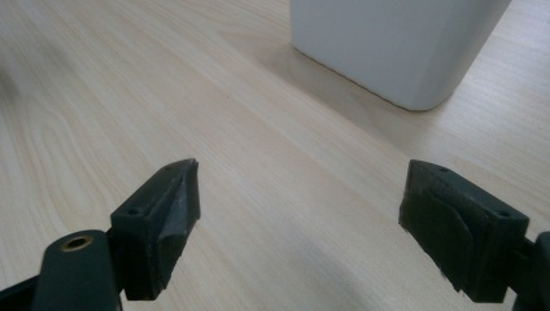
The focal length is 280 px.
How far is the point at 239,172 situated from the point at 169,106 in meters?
0.089

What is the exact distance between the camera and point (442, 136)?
7.77 inches

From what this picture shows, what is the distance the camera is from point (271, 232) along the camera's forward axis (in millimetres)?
162

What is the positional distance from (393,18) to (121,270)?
7.41 inches

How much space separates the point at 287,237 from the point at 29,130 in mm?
218

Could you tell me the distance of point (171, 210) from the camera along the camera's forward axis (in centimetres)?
7.6

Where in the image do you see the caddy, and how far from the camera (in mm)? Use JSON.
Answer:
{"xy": [396, 44], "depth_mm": 181}

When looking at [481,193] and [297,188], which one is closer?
[481,193]

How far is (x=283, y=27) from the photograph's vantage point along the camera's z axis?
28.7cm

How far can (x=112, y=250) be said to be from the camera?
0.065 meters

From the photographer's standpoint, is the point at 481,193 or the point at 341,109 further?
the point at 341,109

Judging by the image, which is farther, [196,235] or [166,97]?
[166,97]

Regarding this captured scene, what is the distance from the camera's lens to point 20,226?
0.171 metres

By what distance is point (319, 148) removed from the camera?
196 millimetres

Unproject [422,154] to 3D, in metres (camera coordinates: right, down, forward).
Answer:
(0.100, 0.000, 0.189)

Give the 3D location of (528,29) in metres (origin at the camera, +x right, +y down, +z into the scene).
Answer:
(0.243, -0.121, 0.269)

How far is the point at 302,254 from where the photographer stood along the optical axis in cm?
15.4

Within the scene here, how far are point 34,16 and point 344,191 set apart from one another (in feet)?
1.314
